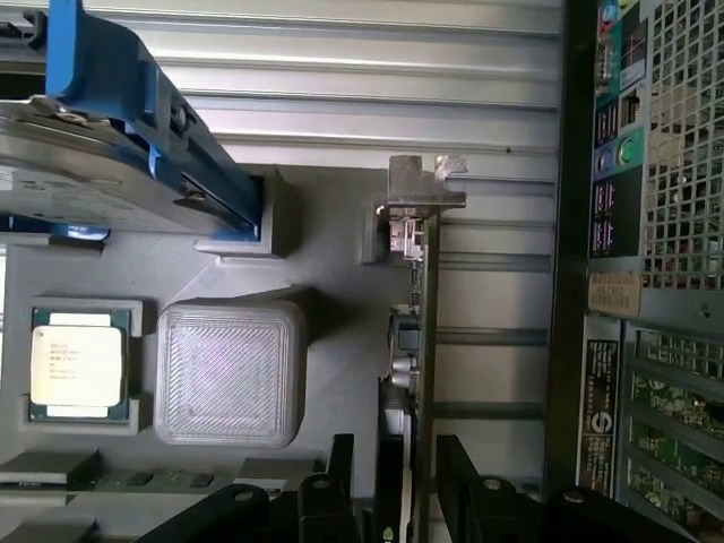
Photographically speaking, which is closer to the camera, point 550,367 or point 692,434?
point 692,434

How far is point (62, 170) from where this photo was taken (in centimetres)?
10.5

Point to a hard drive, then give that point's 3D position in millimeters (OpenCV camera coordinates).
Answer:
[113,136], at (-49, -28, 88)

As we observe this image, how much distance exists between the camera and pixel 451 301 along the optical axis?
0.24 m

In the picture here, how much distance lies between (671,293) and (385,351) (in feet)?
0.41

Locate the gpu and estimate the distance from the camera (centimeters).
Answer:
(420, 327), 15.5 centimeters

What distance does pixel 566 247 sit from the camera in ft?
0.72

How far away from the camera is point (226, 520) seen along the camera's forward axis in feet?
0.27

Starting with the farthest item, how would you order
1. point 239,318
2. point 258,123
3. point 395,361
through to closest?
1. point 258,123
2. point 395,361
3. point 239,318

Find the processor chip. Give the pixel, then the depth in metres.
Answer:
[77,364], 0.209 metres

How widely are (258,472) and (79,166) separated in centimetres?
16.2

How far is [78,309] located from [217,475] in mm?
106

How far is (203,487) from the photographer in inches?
8.20

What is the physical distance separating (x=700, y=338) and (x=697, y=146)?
66mm

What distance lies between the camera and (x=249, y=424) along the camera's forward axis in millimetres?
86

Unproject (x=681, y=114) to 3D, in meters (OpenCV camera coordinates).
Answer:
(0.117, -0.059, 0.160)

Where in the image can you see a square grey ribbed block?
[229,371]

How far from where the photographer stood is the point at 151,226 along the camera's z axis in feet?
0.65

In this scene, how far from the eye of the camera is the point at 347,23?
0.23m

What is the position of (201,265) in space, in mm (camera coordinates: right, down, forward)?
(-81, -6, 226)

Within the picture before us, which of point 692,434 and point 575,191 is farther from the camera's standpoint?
point 575,191
